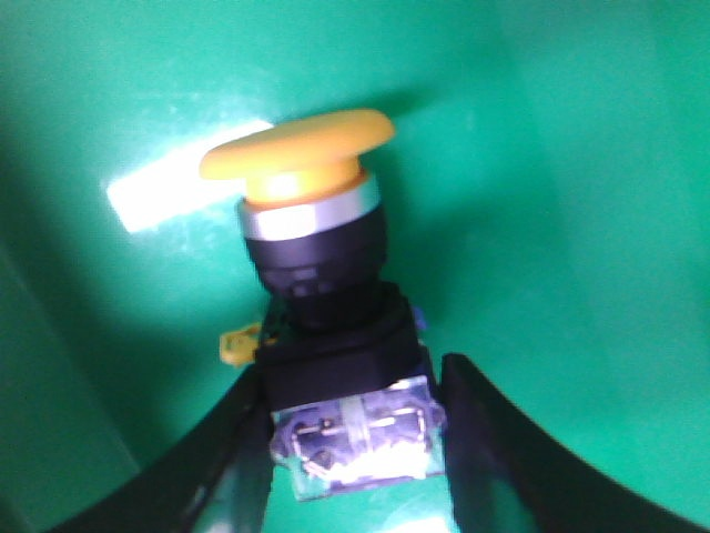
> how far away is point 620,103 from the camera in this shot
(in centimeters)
Around 12.2 centimeters.
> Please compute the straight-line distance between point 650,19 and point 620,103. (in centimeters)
Around 1.8 centimeters.
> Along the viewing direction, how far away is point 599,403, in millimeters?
Around 142 millimeters.
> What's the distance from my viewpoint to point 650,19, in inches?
Around 4.6 inches.
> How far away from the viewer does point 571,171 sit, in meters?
Around 0.125 meters.
